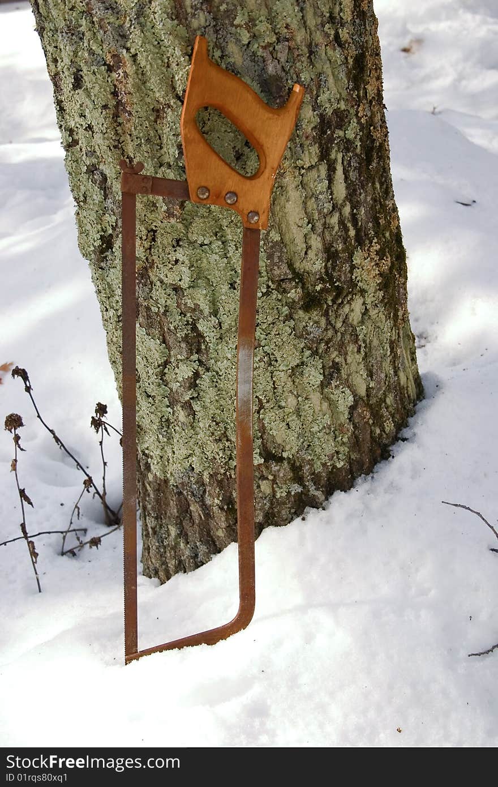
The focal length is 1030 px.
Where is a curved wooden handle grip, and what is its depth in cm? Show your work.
Pixel: (249, 123)
Opposite edges: (201, 35), (251, 227)
Size in pixels = √((251 − 201)² + (227 − 35)²) = 198 px
Actual size ≈ 19.5 cm
Distance from the camera = focal length × actual size / size in pixels = 1030 × 19.5 / 198 = 101.4 cm
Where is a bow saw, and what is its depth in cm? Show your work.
Pixel: (256, 219)
Opposite edges: (167, 649), (205, 40)
Size in pixels = √((205 − 167)² + (649 − 40)²) = 610 px
Actual size ≈ 61.0 cm
Distance from the camera = focal length × actual size / size in pixels = 1030 × 61.0 / 610 = 103.0 cm
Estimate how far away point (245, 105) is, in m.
0.995
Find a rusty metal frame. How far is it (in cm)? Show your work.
Pixel: (243, 417)
Opposite edges: (180, 181), (196, 641)
Size in pixels = √((196 − 180)² + (641 − 181)²) = 460 px
Actual size ≈ 49.5 cm
Distance from the camera = focal length × actual size / size in pixels = 1030 × 49.5 / 460 = 110.8 cm
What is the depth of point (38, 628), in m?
1.283
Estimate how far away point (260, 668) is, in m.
1.082
